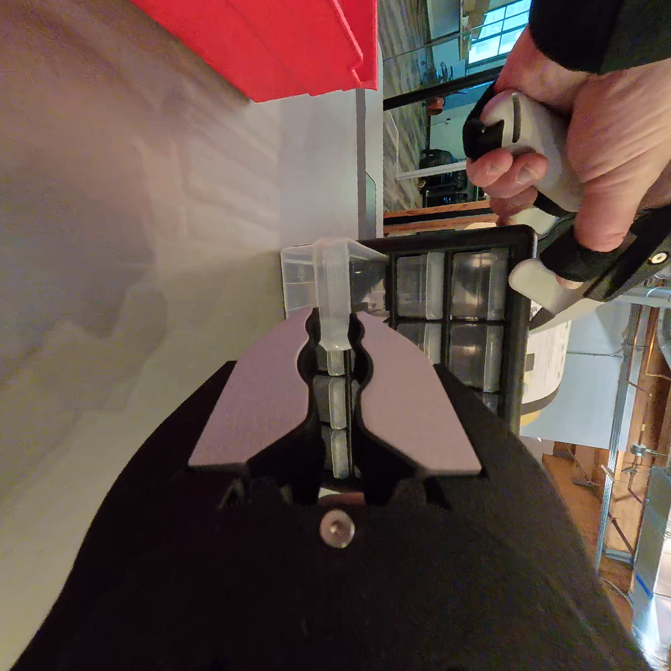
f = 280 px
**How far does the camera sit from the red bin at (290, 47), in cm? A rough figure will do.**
Depth: 17cm.

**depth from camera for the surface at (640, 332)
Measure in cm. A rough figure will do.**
The depth is 343cm.

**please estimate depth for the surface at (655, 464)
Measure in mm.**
The surface at (655, 464) sits about 3005mm away.

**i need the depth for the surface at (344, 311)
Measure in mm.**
Roughly 145mm.

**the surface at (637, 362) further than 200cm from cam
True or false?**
true

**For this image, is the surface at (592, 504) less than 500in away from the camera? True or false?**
true

